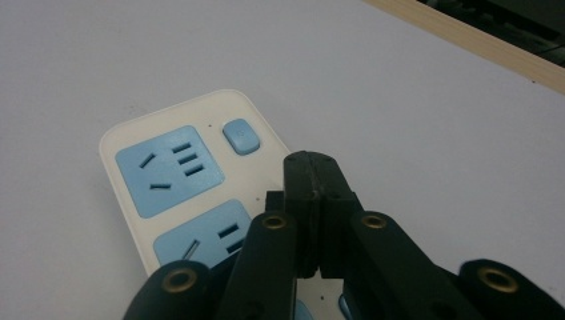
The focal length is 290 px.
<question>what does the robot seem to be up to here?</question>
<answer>probably pressing a switch</answer>
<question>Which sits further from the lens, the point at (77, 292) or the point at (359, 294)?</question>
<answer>the point at (77, 292)</answer>
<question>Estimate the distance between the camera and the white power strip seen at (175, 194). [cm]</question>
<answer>11.2 cm</answer>
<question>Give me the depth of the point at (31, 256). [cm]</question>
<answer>11.9 cm</answer>
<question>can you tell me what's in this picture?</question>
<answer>a dark gripper is held over a white power strip with light blue sockets and switches, lying on a pale surface.</answer>
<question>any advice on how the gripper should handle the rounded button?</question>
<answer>press it gently with closed fingertips</answer>
